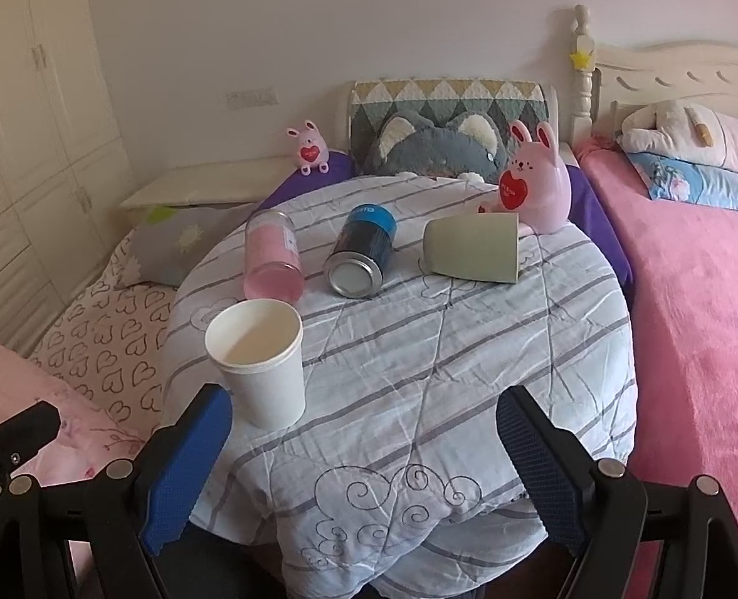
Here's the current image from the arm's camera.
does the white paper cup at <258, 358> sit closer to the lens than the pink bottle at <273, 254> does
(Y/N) Y
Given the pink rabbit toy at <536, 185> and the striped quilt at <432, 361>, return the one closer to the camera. the striped quilt
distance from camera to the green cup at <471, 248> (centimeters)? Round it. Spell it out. thirty-nine centimetres
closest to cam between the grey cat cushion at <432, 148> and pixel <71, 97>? the grey cat cushion at <432, 148>
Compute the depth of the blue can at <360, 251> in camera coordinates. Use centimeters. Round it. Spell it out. thirty-nine centimetres
